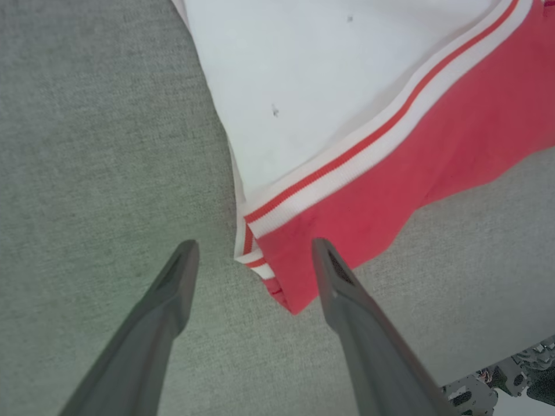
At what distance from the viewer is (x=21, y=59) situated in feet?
0.341

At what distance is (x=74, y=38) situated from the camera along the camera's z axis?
0.108 metres

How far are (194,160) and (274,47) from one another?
5.7cm

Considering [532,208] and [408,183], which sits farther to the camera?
[532,208]

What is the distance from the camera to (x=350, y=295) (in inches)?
3.06

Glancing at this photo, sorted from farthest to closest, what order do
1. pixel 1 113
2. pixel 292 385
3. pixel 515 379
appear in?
pixel 515 379
pixel 292 385
pixel 1 113

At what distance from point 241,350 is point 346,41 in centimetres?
15.6

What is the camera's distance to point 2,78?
0.103 m

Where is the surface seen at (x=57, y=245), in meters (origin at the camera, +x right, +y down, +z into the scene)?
(-0.094, 0.016, 0.114)

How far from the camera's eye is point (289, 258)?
0.431 feet

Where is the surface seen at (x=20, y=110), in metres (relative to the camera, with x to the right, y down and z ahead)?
(-0.102, -0.039, 0.105)

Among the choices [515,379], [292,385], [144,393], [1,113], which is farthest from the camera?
[515,379]

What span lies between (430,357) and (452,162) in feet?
0.444

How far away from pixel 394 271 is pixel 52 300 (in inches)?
6.84

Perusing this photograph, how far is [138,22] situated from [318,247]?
0.115 metres

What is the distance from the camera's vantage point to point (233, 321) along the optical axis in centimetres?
14.2

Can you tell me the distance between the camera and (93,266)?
11.9 centimetres

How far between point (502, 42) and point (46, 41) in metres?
0.196

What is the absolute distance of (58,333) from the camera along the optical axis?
119 millimetres

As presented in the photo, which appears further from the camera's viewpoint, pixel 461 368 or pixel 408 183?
pixel 461 368

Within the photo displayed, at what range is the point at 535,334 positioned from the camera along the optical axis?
22.6 cm

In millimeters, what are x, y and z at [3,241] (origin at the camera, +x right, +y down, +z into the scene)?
(-114, 14, 108)

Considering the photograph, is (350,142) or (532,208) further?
(532,208)
